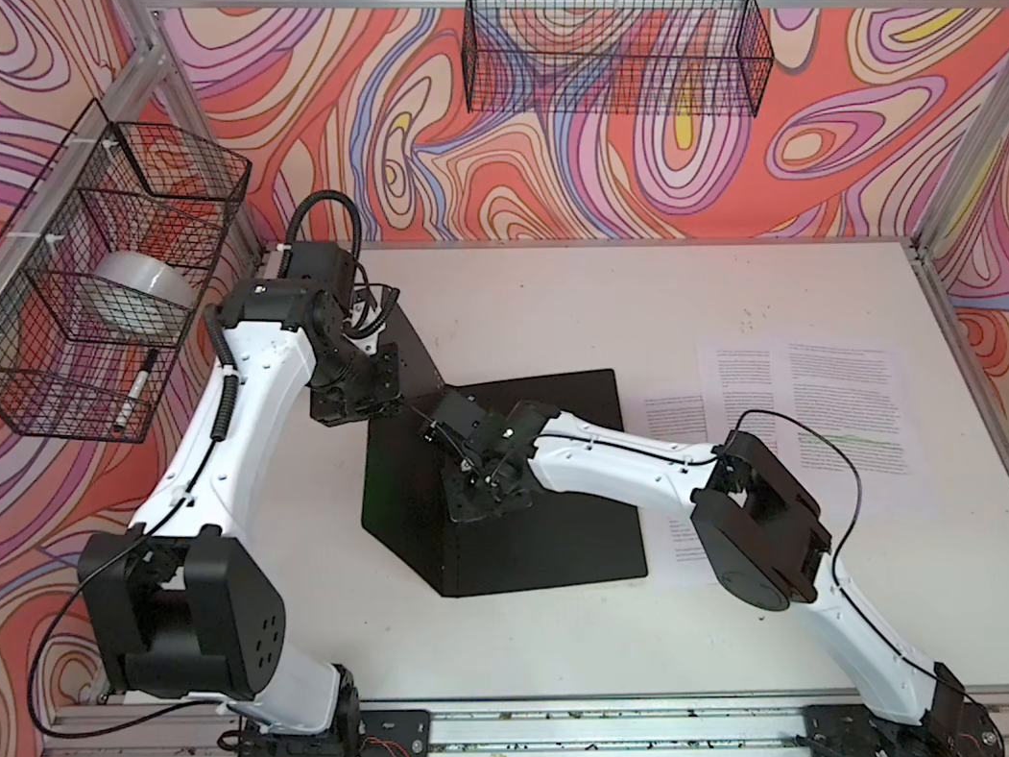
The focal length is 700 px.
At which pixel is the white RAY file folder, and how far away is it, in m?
(600, 535), 0.901 m
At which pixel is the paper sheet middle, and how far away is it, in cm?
(747, 387), 105.6 cm
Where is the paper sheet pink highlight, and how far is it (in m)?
(675, 415), 1.020 m
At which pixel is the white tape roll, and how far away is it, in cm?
(148, 274), 75.2 cm
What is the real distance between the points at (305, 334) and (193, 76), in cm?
67.1
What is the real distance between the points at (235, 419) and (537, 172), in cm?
77.8
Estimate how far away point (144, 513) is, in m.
0.442
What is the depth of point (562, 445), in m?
0.657
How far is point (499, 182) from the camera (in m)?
1.189
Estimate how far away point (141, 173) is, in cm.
88.5
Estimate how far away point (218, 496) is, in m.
0.449
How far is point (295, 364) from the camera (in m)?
0.549
